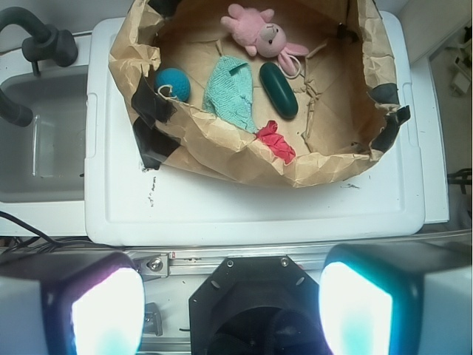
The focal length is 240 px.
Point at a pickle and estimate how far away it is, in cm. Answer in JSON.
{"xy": [278, 89], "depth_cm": 28.3}
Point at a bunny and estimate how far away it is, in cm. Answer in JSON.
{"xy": [259, 31], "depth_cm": 27.3}
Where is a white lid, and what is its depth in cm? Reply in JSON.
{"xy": [251, 206], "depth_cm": 28.9}
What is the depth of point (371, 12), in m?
0.20
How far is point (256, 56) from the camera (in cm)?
30.5
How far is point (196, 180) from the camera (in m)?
0.29
